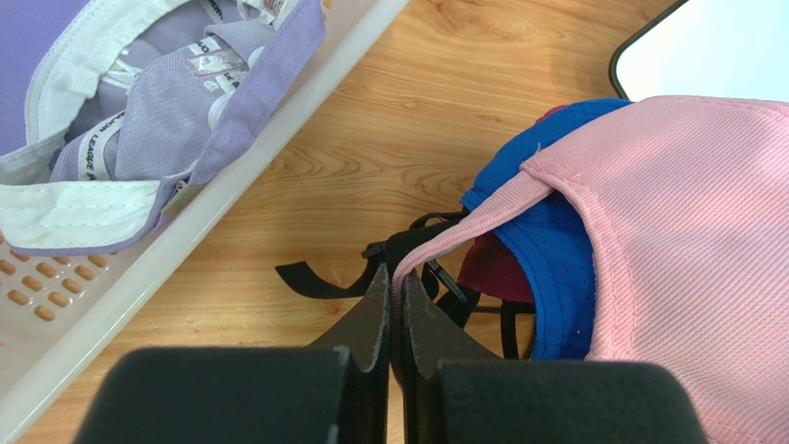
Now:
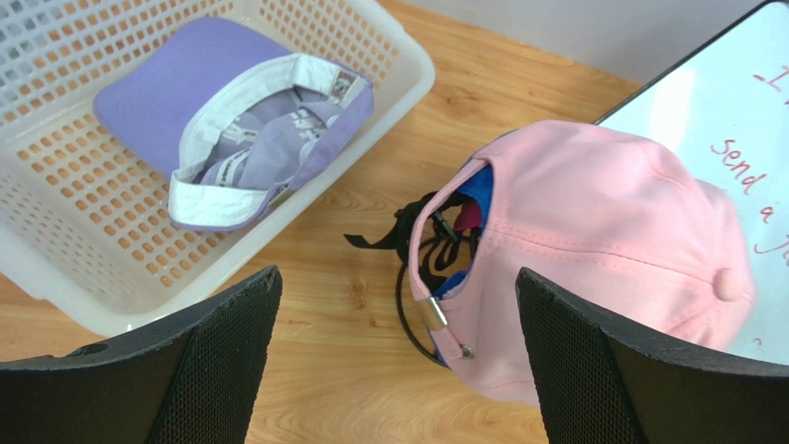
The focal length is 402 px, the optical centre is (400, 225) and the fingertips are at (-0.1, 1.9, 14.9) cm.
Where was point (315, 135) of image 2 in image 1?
[232, 84]
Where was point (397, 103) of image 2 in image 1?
[365, 18]
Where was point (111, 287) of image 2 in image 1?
out of view
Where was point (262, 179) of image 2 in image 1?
[155, 161]
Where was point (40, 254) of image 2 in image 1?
out of view
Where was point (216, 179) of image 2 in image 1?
[77, 167]
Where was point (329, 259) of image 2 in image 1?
[287, 251]
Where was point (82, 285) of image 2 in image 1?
out of view
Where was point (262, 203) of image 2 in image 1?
[153, 210]
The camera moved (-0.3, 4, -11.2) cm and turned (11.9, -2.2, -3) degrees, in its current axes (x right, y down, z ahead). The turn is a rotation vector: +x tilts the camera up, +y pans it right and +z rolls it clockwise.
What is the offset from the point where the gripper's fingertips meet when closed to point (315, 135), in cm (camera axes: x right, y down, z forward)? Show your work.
Same point in image 1: (232, 84)
Lens distortion: small
Corrected for the turn = (232, 84) rotated by (-11.9, 2.2, 3) degrees = (263, 166)
Parallax in x = 263 - 315 = -52 px
Pixels from centre = 263 - 400 = -137 px
Depth = (focal length * move right - pixels from centre * move ahead) / parallax = (402 * (-0.3) - (-137) * (-11.2)) / (-52) = (-120.6 - 1534.4) / (-52) = -1655 / (-52) = 31.8 cm
Right of the camera = (x - centre x) * depth / focal length = (315 - 400) * 31.8 / 402 = -6.7 cm
Down from the camera = (y - centre y) * depth / focal length = (135 - 225) * 31.8 / 402 = -7.1 cm
From the fingertips = (right, down, depth) - fingertips = (-6.7, -7.1, 31.8) - (-0.1, 1.9, 14.9) = (-6.6, -9.0, 16.9) cm
Between the fingers? no
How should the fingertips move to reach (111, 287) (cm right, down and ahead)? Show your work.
Same point in image 1: out of view, so can't triangulate
Estimated depth ~ 27.6 cm
Right of the camera ~ -20.1 cm
Down from the camera ~ 4.3 cm
From the fingertips = (right, down, depth) - fingertips = (-20.1, 4.3, 27.6) - (-0.1, 1.9, 14.9) = (-20.0, 2.4, 12.7) cm
Between the fingers? no
